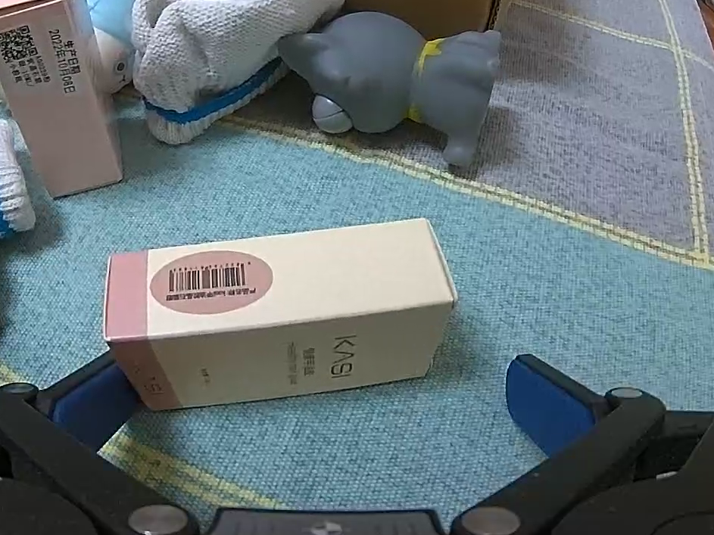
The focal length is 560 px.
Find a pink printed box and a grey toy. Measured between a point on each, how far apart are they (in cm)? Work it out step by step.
Pink printed box: pixel (35, 23), depth ≈ 13.5 cm
Grey toy: pixel (372, 71), depth ≈ 17.8 cm
Difference in the image plane ≈ 9.6 cm
Depth difference = 17.8 - 13.5 = 4.3 cm
Total distance = √(difference in the image plane² + depth difference²) = √(9.6² + 4.3²) = 10.5 cm
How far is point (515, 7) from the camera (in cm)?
27.9
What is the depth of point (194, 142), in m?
0.21
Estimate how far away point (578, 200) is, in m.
0.19
